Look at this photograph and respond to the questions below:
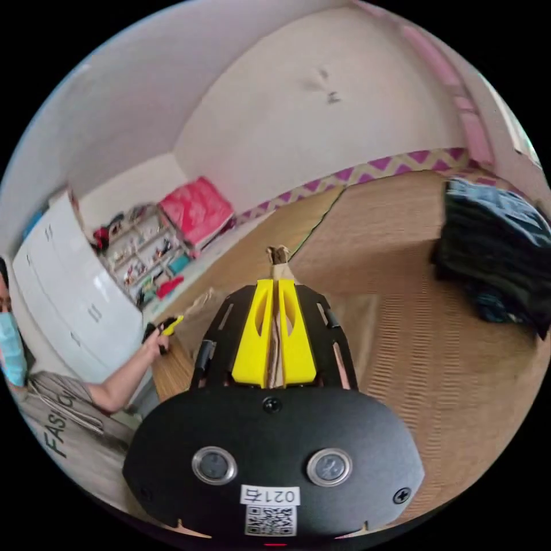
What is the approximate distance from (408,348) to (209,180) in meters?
2.94

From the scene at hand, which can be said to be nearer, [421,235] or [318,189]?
[421,235]

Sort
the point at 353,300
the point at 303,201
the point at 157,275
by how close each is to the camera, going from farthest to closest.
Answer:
the point at 157,275 → the point at 303,201 → the point at 353,300

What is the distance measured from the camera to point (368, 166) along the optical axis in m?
1.11

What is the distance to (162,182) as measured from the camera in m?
2.06

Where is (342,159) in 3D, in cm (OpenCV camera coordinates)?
(60.4, -113.3, 119.7)

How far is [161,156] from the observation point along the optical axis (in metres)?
1.97

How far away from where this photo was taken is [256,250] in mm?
1012

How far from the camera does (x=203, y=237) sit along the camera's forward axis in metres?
2.16

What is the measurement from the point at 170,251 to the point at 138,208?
0.85 meters

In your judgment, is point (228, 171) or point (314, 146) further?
point (228, 171)

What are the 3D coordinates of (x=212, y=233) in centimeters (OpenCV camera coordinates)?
(-95.8, -70.7, 222.1)

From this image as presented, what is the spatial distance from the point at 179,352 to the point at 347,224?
2.915ft

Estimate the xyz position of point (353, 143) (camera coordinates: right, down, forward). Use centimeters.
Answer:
(66.6, -121.9, 104.0)

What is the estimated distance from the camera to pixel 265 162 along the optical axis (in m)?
1.60

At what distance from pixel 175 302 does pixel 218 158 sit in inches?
78.70

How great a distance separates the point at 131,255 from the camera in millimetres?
1773

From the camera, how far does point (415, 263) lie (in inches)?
13.59

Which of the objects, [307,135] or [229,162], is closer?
[307,135]

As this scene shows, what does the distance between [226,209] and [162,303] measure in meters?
1.67

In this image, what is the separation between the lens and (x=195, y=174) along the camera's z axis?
2.20 meters

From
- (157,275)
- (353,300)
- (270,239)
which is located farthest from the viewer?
(157,275)

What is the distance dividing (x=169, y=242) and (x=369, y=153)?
8.923ft
